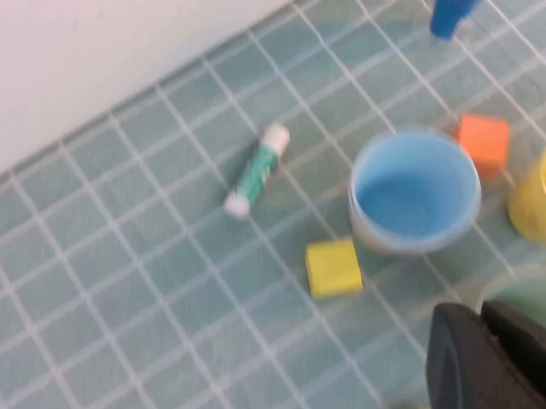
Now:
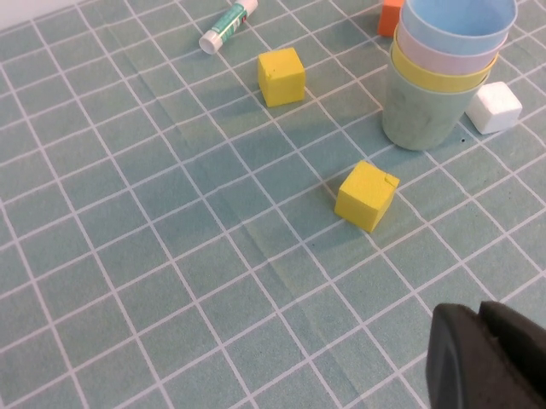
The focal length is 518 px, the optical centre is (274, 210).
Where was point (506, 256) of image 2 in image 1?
out of view
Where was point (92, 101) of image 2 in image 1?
[103, 302]
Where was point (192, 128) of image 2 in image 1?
[225, 336]
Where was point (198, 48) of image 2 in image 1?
[221, 207]
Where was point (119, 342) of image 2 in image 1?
out of view
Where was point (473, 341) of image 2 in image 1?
on the gripper
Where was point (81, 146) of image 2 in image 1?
[99, 372]
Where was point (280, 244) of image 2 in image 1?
out of view
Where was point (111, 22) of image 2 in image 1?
[110, 170]
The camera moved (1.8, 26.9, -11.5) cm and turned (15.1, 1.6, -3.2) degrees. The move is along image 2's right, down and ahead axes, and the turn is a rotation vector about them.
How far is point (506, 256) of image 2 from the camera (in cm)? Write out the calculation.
Same point in image 1: out of view, so can't triangulate
Depth by eye ≈ 40.9 cm
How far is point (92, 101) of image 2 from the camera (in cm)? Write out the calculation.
Same point in image 1: (103, 302)
Lens distortion: small
With the camera's turn undone = (103, 302) rotated by (-15.1, -1.6, 3.2) degrees = (62, 444)
Shift in y = 444 − 101 = 343 px
Pixels from centre = 444 − 210 = 234 px
Depth = (focal length × move down − pixels from centre × move ahead) / shift = (518 × 26.9 − 234 × (-11.5)) / 343 = (13934.2 − (-2691)) / 343 = 16625.2 / 343 = 48.5 cm
